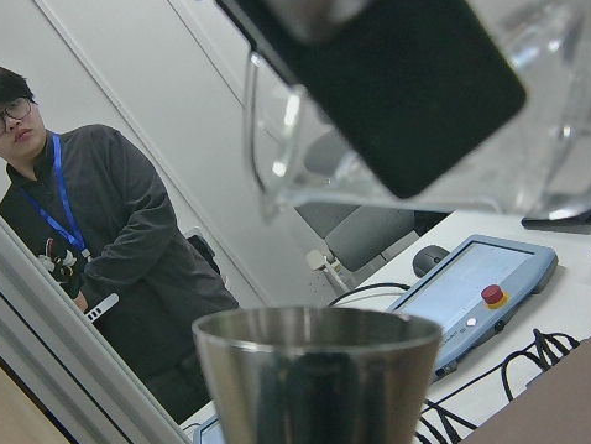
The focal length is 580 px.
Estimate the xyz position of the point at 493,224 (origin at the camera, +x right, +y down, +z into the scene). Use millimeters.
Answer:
(376, 5, 1118)

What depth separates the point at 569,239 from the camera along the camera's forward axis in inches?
36.75

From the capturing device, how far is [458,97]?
0.408ft

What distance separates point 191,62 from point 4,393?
1575 mm

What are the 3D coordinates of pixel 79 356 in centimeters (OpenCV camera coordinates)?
(-16.9, 10.6, 44.3)

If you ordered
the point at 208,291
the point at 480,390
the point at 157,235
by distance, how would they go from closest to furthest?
the point at 480,390
the point at 157,235
the point at 208,291

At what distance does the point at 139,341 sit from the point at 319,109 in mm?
1382

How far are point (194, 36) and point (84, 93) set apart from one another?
49.1cm

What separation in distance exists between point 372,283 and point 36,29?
1730 millimetres

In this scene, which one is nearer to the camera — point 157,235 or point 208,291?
point 157,235

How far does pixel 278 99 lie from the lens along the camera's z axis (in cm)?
16.6

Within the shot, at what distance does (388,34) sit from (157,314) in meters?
1.378

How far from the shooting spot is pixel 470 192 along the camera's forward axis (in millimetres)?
177

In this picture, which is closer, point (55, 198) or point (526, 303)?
point (526, 303)

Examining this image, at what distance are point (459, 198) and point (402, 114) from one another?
0.061 metres

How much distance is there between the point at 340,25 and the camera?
0.115 meters

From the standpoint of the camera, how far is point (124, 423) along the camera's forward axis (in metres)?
0.458

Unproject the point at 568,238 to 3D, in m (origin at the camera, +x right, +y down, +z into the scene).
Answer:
(0.431, 0.025, 0.939)

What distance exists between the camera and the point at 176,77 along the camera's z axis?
7.513 feet

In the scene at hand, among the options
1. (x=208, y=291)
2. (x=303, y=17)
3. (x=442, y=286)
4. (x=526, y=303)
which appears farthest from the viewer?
(x=208, y=291)

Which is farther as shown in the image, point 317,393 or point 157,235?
point 157,235

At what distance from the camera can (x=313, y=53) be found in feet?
0.385

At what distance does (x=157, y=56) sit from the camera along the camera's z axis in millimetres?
2264
